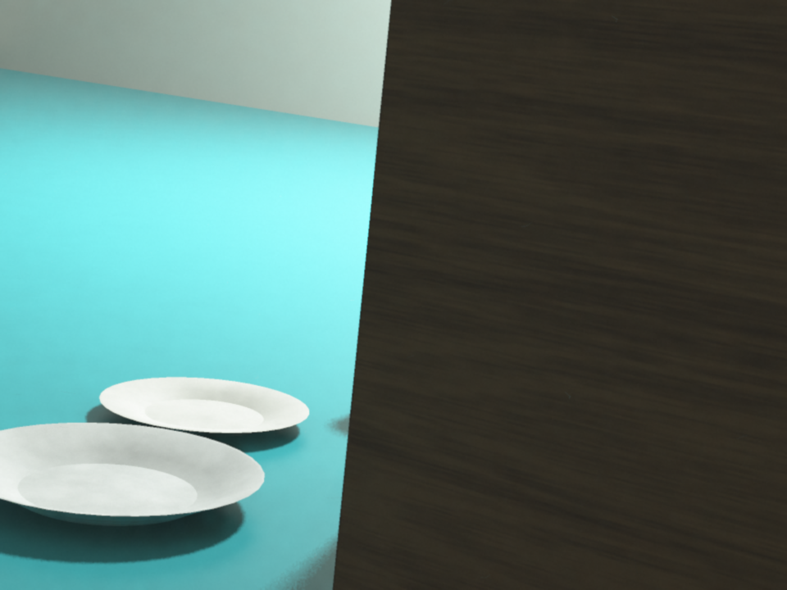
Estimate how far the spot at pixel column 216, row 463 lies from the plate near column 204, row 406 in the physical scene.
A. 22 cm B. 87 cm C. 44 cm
A
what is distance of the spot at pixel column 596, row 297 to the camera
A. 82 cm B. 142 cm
A
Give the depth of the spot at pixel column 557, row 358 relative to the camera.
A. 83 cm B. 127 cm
A
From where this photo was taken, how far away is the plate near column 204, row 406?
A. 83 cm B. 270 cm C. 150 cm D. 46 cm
C
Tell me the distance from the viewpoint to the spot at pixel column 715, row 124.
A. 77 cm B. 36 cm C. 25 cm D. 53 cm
A
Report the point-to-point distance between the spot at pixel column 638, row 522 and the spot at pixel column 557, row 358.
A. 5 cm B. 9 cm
B
